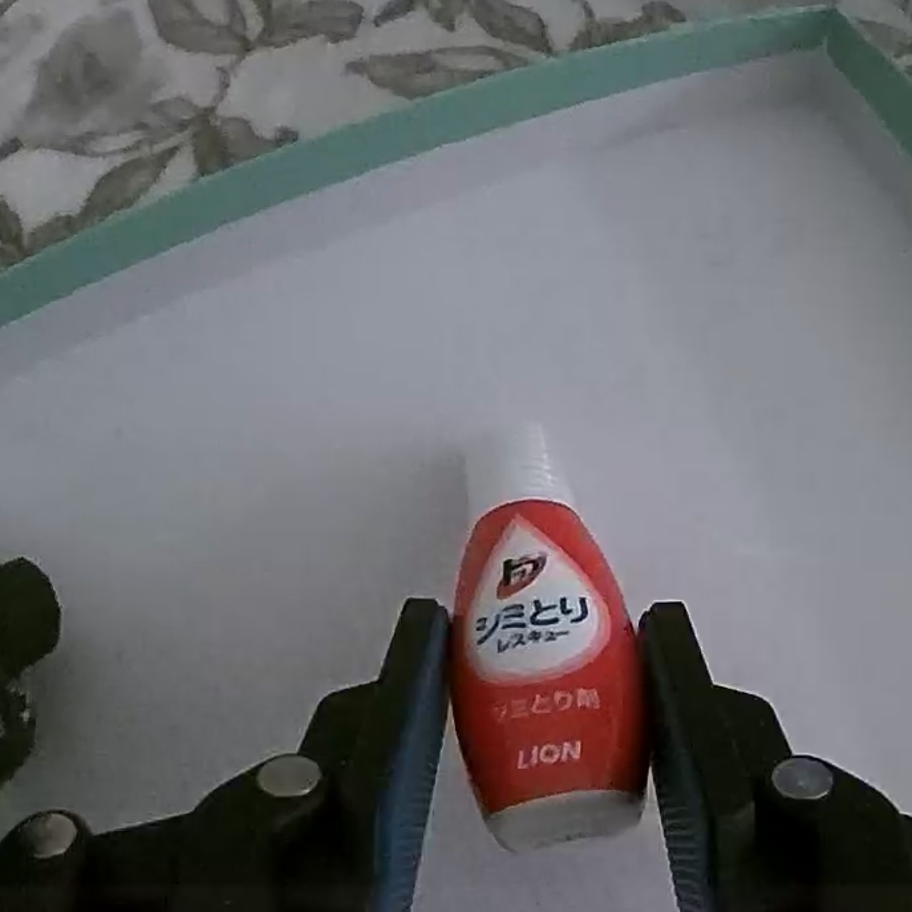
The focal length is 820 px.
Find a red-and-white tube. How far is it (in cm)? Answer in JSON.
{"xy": [544, 644], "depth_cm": 10.7}
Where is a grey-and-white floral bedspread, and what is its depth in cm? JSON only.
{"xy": [213, 3], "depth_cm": 23.4}
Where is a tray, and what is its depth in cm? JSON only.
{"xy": [825, 398], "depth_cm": 16.2}
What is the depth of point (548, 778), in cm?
9.7
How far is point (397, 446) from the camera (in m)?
0.165
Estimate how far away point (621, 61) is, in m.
0.174
